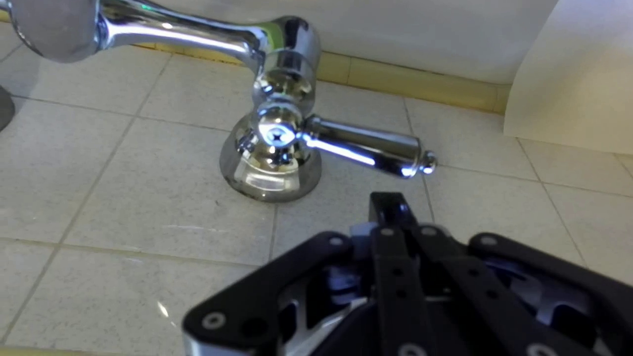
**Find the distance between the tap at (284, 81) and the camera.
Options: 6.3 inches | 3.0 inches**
6.3 inches

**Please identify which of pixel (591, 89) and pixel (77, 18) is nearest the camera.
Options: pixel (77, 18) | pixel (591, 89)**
pixel (77, 18)

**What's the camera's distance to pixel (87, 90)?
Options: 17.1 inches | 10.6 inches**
10.6 inches

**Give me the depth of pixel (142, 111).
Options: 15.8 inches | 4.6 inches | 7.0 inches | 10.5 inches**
10.5 inches

